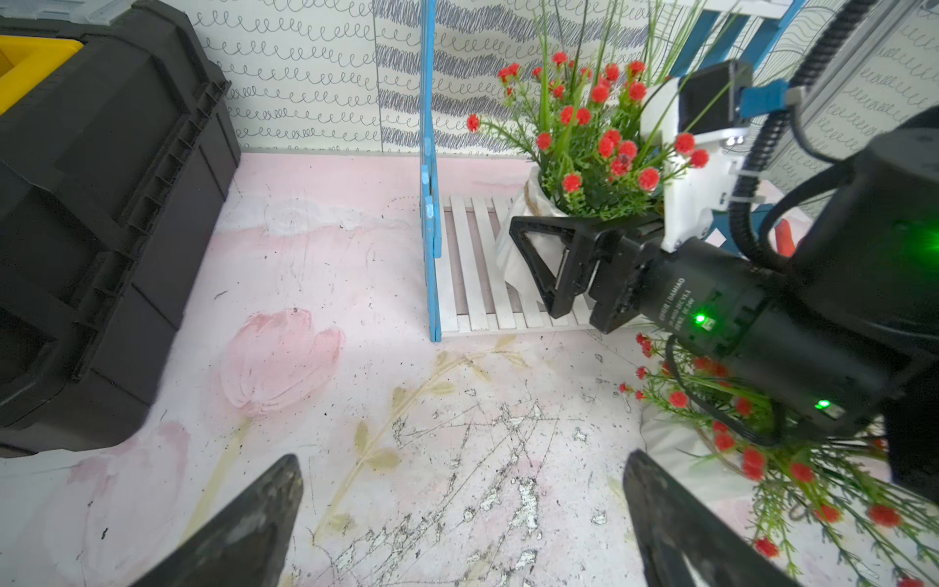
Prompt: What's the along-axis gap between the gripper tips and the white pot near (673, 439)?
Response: ~137 millimetres

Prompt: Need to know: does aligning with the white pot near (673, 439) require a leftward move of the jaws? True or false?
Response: false

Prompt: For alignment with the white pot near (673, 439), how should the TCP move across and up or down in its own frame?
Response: 183 millimetres right and 153 millimetres down

